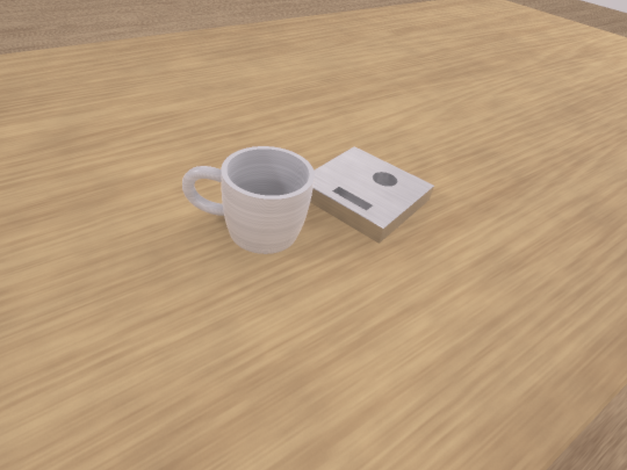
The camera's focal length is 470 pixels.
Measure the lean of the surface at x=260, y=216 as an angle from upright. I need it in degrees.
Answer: 2 degrees
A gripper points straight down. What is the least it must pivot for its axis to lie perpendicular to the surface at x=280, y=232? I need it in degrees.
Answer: 83 degrees
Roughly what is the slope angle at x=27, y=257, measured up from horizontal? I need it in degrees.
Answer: 0 degrees
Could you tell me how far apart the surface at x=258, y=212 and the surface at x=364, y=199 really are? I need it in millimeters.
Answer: 116 mm
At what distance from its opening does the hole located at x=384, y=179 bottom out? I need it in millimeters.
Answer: 12 mm
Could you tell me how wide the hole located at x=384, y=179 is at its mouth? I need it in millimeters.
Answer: 23 mm
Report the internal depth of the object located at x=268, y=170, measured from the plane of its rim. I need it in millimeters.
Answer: 52 mm
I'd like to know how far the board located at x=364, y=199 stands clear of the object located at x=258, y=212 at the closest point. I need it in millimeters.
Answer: 26 mm
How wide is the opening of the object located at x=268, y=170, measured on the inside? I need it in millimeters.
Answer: 63 mm
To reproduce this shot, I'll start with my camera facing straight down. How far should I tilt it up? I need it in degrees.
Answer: 49 degrees
